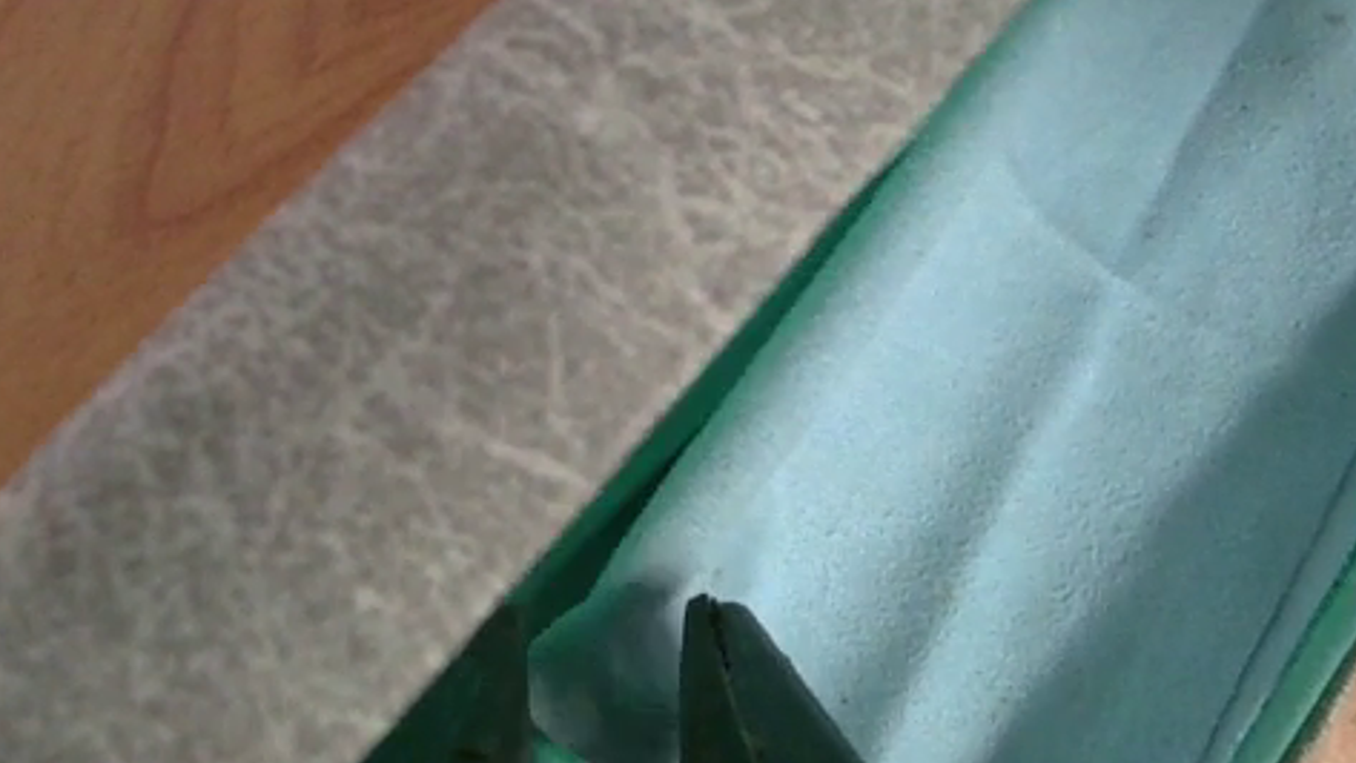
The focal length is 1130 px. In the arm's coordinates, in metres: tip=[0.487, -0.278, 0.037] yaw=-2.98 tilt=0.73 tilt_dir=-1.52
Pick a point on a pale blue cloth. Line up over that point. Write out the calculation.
Pale blue cloth: pixel (1044, 474)
Spot straight below the gripper: (583, 663)
Error right in the image ≈ 0.050 m
Error up in the image ≈ 0.019 m
Image right, in the arm's axes = (cos(yaw), sin(yaw)) = (cos(-2.98), sin(-2.98)) = (-0.987, -0.161)
Image up, in the arm's axes = (-sin(yaw), cos(yaw)) = (0.161, -0.987)
Move = error right × image right + error up × image up = 0.050 × (-0.987, -0.161) + 0.019 × (0.161, -0.987) = (-0.046, -0.027) m
New position = tip + move = (0.487, -0.278) + (-0.046, -0.027) = (0.441, -0.305) m
Length of the move = √((-0.046)² + (-0.027)²) = 0.053 m
Lined up already (within 0.02 m)? 0.053 ≥ 0.02, so no
